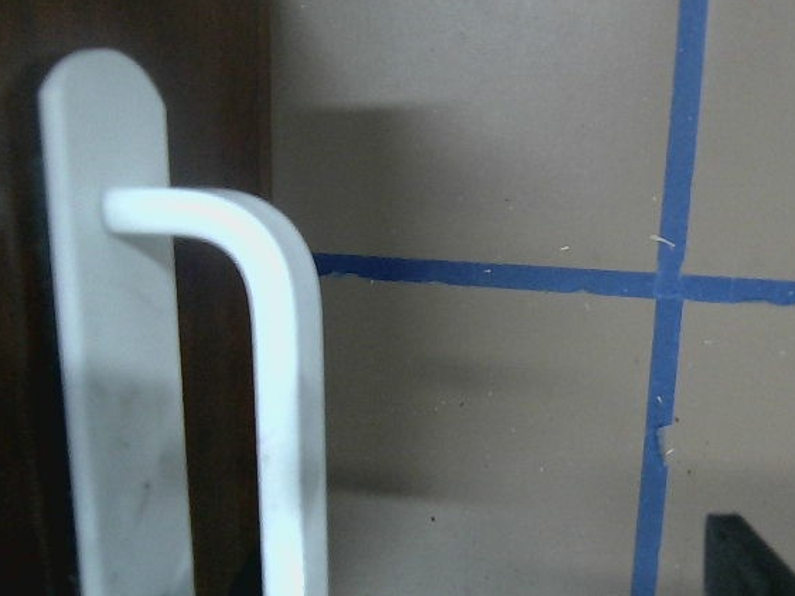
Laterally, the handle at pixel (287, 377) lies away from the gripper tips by 39 mm to the left.
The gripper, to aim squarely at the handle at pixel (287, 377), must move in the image up.
